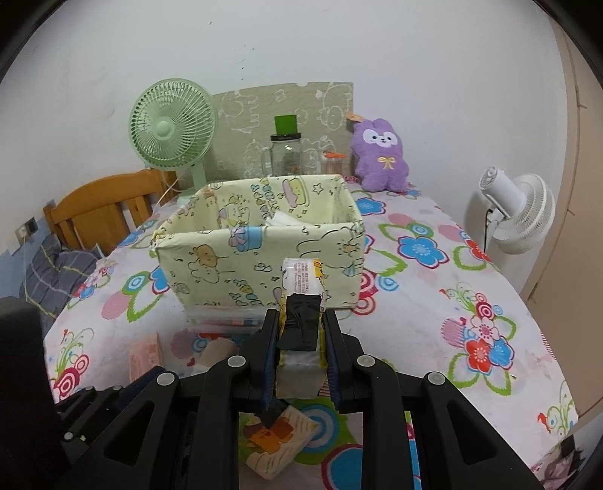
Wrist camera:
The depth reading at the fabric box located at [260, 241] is 18 centimeters.
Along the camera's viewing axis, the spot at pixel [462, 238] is 33 centimeters out.
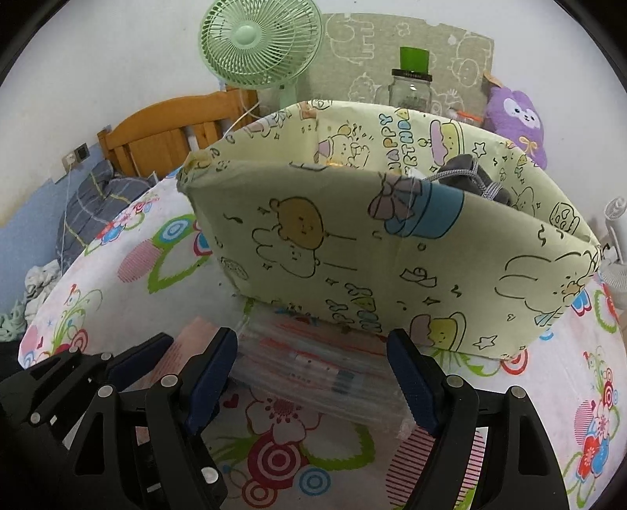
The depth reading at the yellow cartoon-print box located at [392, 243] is 8 centimeters.
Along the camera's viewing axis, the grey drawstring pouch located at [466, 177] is 12 centimeters out.
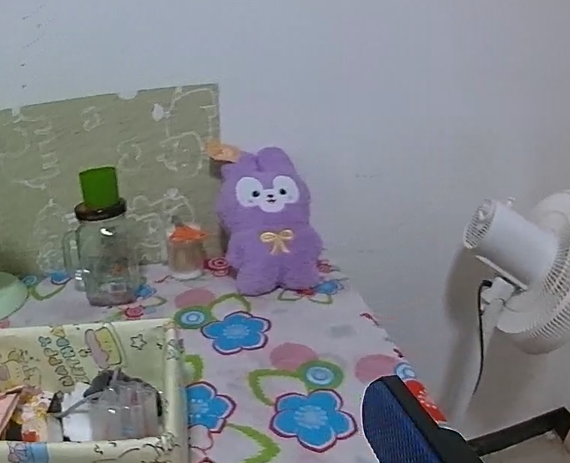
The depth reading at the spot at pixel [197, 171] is 72 centimeters.
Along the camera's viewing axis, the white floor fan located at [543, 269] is 70 centimeters out.
